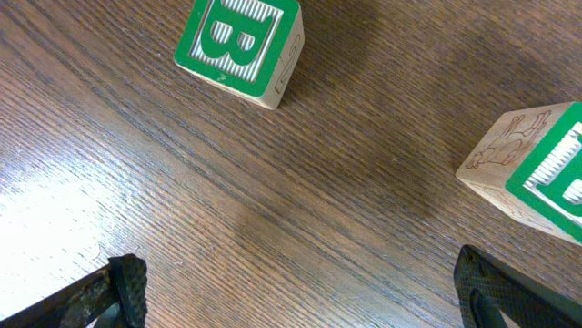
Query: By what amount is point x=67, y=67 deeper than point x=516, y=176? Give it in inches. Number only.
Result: 1.8
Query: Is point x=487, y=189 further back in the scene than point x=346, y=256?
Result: Nope.
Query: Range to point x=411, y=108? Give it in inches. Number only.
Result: 4.6
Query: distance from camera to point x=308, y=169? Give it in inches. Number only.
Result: 4.8
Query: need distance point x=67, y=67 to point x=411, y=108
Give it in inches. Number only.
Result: 5.8
